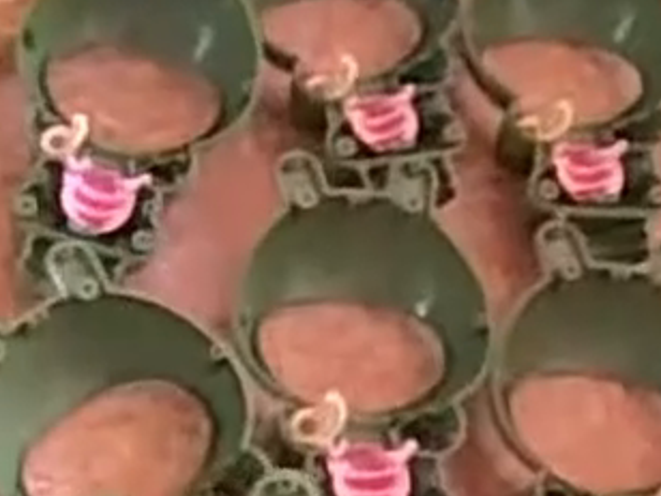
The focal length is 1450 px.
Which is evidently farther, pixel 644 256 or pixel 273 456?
pixel 644 256

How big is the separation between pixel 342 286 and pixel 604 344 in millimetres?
67

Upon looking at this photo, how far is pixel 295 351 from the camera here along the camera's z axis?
1.175ft

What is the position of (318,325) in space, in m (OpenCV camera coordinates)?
(-0.003, 0.019, 0.363)

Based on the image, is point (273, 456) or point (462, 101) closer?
point (273, 456)

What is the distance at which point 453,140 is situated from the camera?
376 millimetres

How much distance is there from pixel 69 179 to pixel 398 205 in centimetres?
8.0

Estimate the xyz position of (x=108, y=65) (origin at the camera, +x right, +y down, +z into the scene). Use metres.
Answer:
(-0.060, -0.049, 0.389)

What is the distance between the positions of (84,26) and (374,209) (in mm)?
88

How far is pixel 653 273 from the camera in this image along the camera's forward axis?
1.193 feet

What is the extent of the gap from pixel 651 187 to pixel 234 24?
114mm

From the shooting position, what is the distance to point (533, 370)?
1.192 feet

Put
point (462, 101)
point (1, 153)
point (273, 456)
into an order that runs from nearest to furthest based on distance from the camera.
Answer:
point (273, 456), point (1, 153), point (462, 101)

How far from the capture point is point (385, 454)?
1.098ft

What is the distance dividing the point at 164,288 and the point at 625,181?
0.403ft

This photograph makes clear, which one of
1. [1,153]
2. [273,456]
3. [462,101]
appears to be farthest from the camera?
[462,101]

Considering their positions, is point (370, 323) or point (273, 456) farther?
point (370, 323)

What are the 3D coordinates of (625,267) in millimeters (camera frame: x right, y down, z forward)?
(71, 5, 362)

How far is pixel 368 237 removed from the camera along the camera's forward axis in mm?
355

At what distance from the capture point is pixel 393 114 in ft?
1.254

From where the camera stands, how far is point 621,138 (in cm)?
39.3

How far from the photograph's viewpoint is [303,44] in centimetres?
40.3
